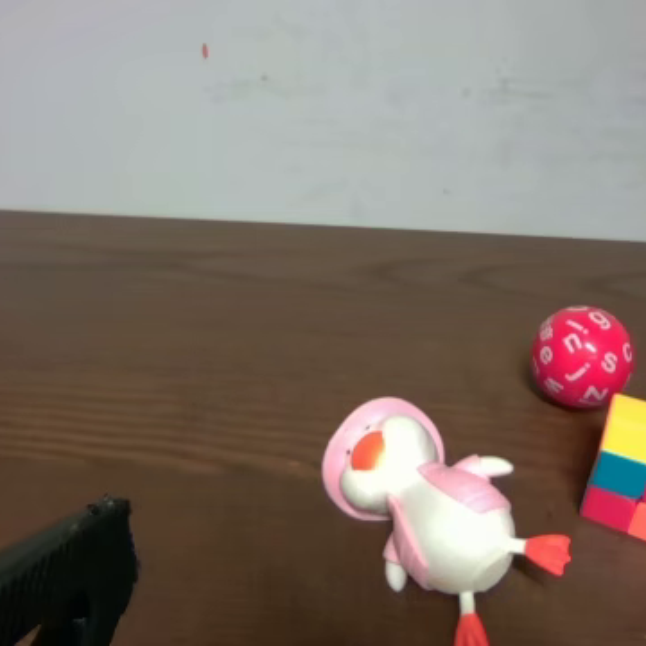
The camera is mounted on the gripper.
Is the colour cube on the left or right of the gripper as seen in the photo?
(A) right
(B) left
(A)
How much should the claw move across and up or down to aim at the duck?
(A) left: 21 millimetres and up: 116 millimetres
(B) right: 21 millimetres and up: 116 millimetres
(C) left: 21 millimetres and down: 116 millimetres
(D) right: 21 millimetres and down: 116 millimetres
(D)
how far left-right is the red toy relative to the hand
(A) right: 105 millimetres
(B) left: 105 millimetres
(A)
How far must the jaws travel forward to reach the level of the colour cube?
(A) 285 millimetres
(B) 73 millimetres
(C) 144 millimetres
(C)
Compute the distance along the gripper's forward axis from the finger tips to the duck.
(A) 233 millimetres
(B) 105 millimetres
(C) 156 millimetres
(B)
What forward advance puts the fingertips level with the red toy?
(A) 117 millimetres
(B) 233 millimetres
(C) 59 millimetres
(B)
